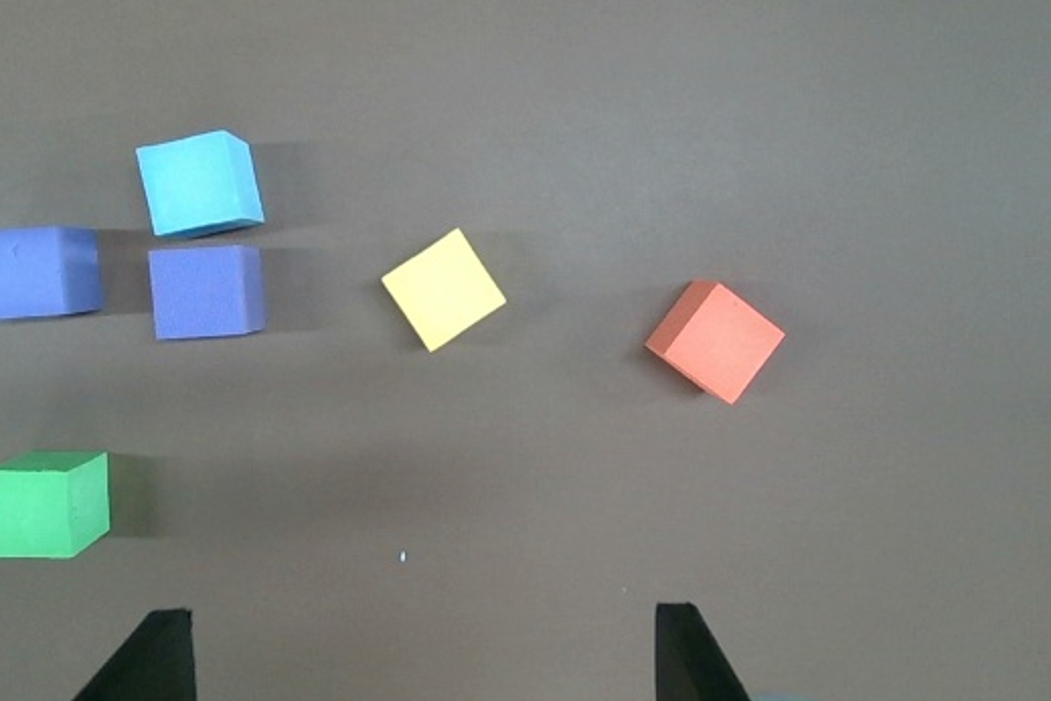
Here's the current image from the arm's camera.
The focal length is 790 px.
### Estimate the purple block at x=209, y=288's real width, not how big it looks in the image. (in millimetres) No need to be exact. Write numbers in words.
Seventy-two millimetres.

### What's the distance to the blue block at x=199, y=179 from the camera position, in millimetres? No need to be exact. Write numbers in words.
Five hundred twenty millimetres.

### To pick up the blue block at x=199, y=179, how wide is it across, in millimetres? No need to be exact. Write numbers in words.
Seventy-two millimetres.

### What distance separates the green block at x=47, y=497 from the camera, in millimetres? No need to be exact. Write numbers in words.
Five hundred thirty-four millimetres.

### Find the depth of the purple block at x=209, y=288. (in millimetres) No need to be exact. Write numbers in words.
Five hundred twenty-five millimetres.

